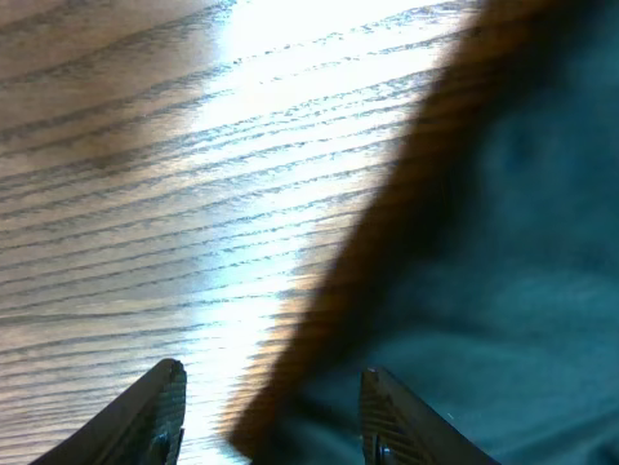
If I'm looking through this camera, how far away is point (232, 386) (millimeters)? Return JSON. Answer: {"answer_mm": 165}
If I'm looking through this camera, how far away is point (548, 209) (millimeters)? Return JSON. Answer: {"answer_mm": 152}
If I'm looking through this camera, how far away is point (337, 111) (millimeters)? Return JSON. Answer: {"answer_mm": 129}
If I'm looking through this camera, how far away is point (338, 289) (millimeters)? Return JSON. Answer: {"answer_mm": 158}
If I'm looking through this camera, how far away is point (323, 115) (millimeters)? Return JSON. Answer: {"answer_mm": 128}
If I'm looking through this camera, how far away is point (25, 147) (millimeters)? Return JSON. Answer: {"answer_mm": 109}
